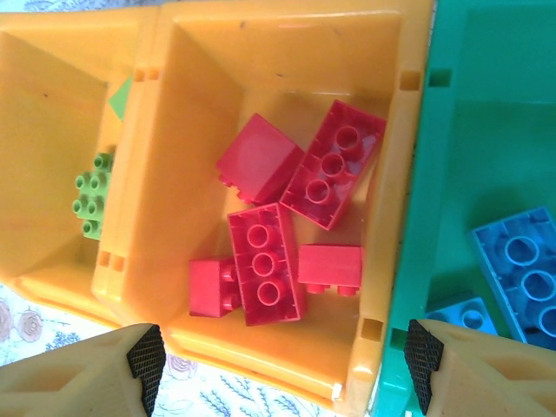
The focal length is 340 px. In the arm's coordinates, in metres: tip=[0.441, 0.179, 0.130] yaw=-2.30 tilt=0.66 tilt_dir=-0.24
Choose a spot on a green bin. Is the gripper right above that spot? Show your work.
Green bin: at (486, 114)
Spot straight below the gripper: (339, 298)
Gap right in the image ≈ 0.077 m
Gap up in the image ≈ 0.093 m
Image right, in the arm's axes = (cos(yaw), sin(yaw)) = (cos(-2.30), sin(-2.30)) = (-0.666, -0.746)
Image up, in the arm's axes = (-sin(yaw), cos(yaw)) = (0.746, -0.666)
Move = gap right × image right + gap up × image up = 0.077 × (-0.666, -0.746) + 0.093 × (0.746, -0.666) = (0.018, -0.119) m
Target = tip + move = (0.441, 0.179) + (0.018, -0.119) = (0.459, 0.060) m
Length of the move = √(0.018² + (-0.119)²) = 0.120 m
Lined up (within 0.02 m)? 0.120 ≥ 0.02, so no
